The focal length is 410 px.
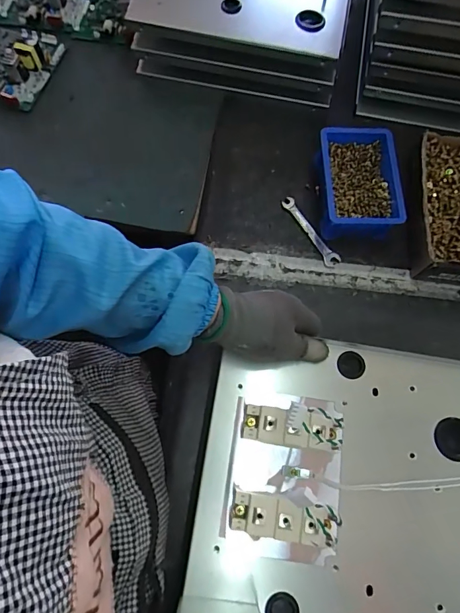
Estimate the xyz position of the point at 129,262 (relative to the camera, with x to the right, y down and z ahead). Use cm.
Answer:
(-8.2, -3.6, 33.2)

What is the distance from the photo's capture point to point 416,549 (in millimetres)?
393

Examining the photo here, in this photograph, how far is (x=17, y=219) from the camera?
0.259 metres

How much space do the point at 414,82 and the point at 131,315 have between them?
0.558 metres

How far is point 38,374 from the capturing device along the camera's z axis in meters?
0.194

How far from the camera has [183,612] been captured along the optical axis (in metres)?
0.357

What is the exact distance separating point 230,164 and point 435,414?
425 millimetres

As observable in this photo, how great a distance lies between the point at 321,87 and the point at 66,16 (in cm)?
44.7

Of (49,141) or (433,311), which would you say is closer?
(433,311)

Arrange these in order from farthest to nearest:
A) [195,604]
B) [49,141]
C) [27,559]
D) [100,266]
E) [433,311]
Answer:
1. [49,141]
2. [433,311]
3. [195,604]
4. [100,266]
5. [27,559]

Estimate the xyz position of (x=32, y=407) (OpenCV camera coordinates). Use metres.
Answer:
(-0.092, 0.047, 0.191)

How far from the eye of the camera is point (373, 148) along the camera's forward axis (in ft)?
1.915

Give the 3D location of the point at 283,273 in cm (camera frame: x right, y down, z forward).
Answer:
(7.2, -4.5, 54.9)

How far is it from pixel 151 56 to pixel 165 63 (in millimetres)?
23

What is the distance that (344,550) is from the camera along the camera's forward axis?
38.7 cm

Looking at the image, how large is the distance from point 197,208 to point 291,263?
0.156 meters

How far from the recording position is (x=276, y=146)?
0.624 meters

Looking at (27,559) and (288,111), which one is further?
(288,111)

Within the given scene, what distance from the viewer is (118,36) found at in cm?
66.5

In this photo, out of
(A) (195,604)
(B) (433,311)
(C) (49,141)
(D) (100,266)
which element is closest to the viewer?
(D) (100,266)

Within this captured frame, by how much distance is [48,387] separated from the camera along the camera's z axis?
0.201m

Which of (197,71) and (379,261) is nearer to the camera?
(379,261)

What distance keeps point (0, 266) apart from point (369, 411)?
1.207 feet
